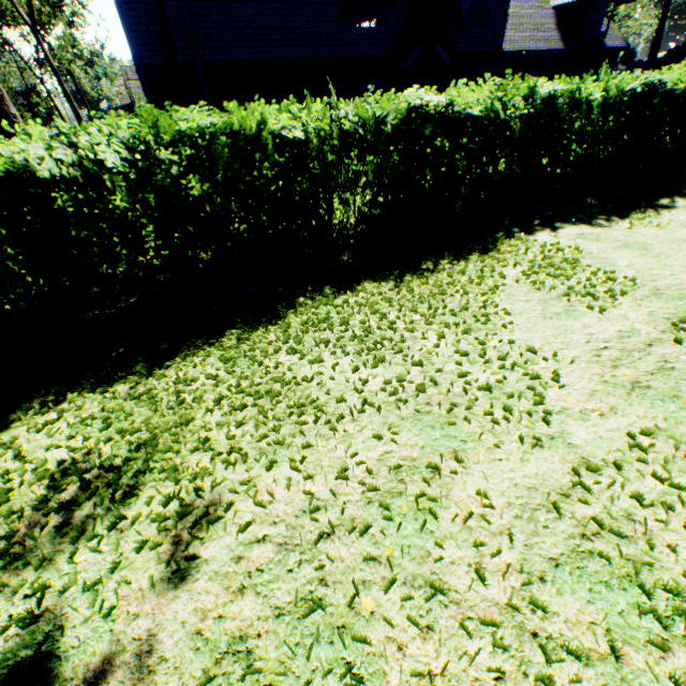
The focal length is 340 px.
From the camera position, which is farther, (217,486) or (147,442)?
(147,442)

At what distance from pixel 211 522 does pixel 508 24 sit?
82.8 ft

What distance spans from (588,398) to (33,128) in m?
8.13

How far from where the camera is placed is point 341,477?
278 cm

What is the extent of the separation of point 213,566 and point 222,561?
6cm

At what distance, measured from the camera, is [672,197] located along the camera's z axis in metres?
8.60

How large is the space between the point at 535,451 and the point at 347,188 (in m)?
5.36

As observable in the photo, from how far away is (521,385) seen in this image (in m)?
3.48

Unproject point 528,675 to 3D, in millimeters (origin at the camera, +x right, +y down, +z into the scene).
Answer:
(973, 1742, 1795)

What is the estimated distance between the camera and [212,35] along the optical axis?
1171 centimetres

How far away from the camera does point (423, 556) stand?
7.49ft

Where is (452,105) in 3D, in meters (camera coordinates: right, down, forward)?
(2.10, -4.54, 6.56)

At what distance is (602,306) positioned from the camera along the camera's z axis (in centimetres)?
442

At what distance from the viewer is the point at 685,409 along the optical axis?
309cm

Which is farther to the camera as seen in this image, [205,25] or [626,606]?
[205,25]

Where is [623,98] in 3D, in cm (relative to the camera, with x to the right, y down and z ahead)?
(705, -616, 862)

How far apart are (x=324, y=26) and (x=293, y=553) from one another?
1724cm

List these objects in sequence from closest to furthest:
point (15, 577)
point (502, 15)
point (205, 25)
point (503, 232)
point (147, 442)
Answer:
1. point (15, 577)
2. point (147, 442)
3. point (503, 232)
4. point (205, 25)
5. point (502, 15)

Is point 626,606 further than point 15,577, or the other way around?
point 15,577

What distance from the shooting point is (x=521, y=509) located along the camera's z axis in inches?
98.0

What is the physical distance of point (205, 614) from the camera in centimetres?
217

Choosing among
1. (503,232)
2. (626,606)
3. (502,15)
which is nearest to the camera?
(626,606)

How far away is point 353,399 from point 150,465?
6.41ft
